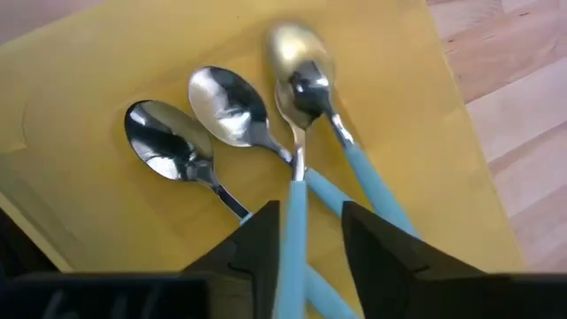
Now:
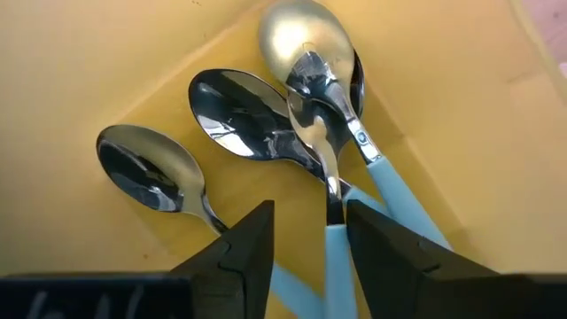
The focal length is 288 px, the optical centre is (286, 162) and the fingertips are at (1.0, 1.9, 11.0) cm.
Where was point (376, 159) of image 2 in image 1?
[352, 149]
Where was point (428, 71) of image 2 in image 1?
[385, 95]
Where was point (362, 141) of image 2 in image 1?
[342, 131]
